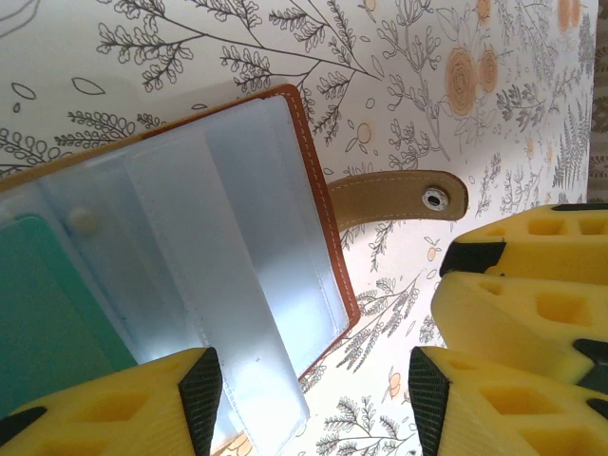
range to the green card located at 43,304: 0.079 meters
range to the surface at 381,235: 0.178 meters
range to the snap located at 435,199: 0.132 meters
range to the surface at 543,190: 0.349 meters
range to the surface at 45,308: 0.079 meters
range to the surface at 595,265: 0.099 meters
